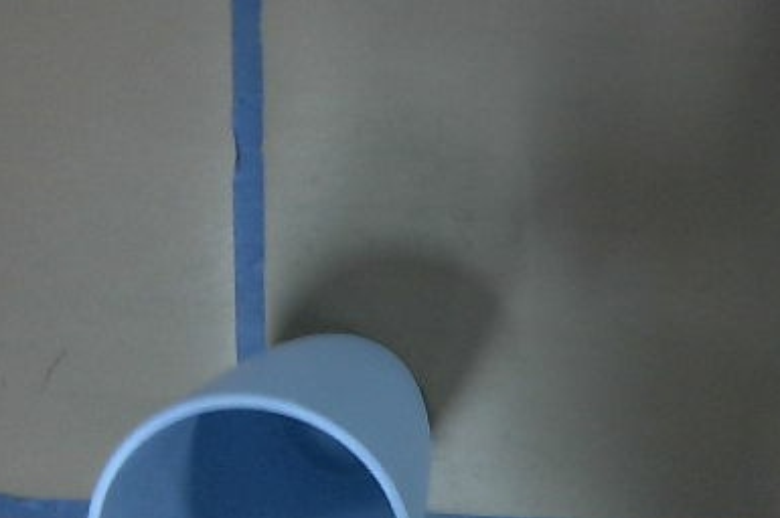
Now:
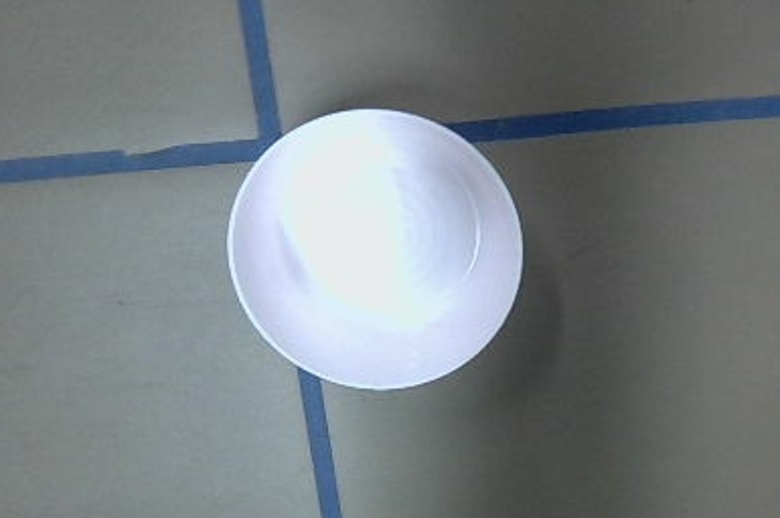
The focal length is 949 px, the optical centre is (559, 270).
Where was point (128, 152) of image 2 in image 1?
out of view
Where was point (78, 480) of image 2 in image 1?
out of view
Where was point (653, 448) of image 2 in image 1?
out of view
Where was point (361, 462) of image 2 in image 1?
out of view
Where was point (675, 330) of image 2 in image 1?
out of view
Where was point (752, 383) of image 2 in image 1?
out of view
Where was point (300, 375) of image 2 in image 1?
out of view
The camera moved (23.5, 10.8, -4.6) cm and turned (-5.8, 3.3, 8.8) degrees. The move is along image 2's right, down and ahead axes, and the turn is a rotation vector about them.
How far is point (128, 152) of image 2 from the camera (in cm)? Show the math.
Same point in image 1: out of view, so can't triangulate
Depth by eye ~ 42.4 cm
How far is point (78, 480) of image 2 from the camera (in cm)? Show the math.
Same point in image 1: out of view, so can't triangulate
Depth by eye ~ 47.0 cm
